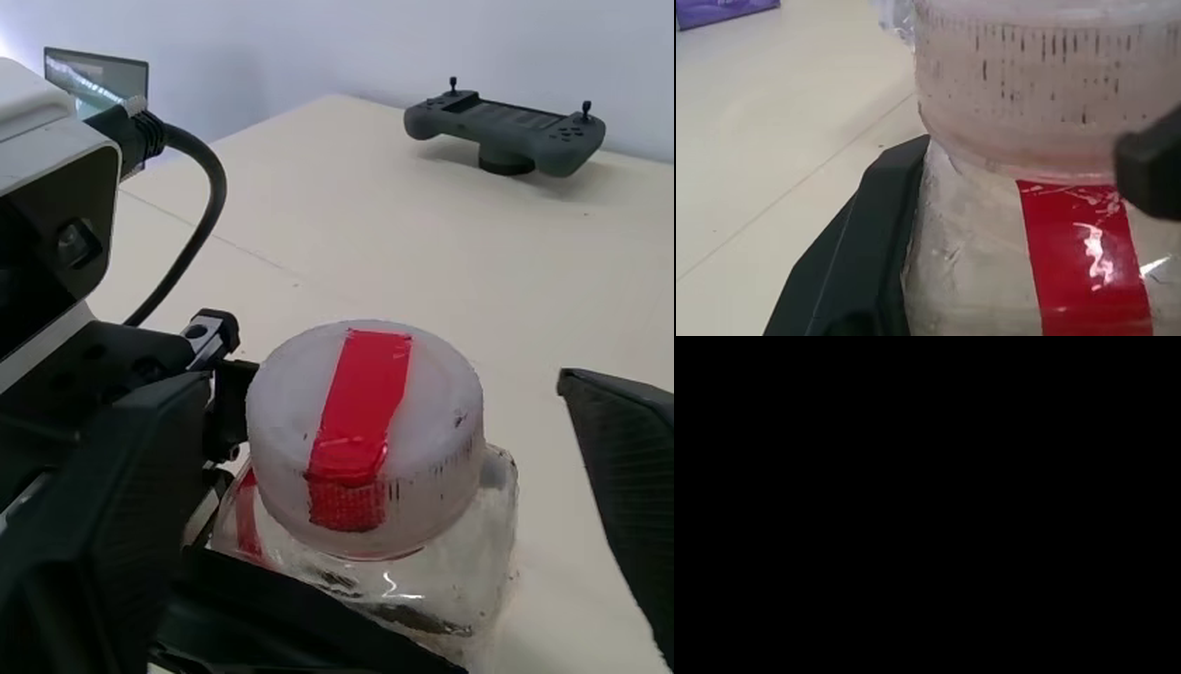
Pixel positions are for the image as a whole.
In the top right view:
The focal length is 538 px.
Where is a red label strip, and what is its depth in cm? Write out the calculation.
Location: (1088, 297)
Opposite edges: (1040, 309), (1146, 293)
Apparent size = sqrt((1146 - 1040)^2 + (309 - 293)^2) = 107 px
Actual size: about 1.2 cm
Distance = focal length * actual size / apparent size = 538 * 1.2 / 107 = 6.0 cm
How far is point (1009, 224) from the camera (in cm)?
6.2
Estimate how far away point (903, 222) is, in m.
0.07
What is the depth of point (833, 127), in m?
0.40
